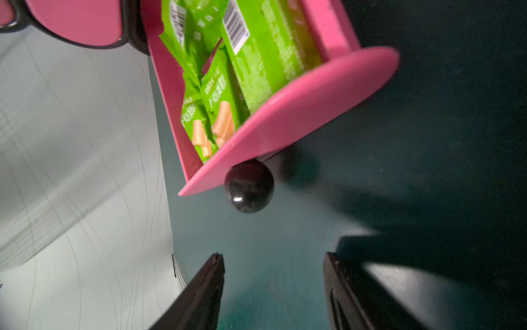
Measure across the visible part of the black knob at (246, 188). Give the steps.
Actual size ≈ 2.6 cm
Edge pixels: (227, 197), (272, 176)
Size in the image = sqrt((272 - 227)^2 + (197 - 176)^2) = 50 px
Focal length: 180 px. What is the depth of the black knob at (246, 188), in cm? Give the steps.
Depth = focal length * actual size / size in the image = 180 * 2.6 / 50 = 9.4 cm
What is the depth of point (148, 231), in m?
0.571
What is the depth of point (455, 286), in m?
0.064
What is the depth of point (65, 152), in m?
0.443
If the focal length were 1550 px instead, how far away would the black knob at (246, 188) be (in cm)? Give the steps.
Depth = focal length * actual size / size in the image = 1550 * 2.6 / 50 = 80.6 cm
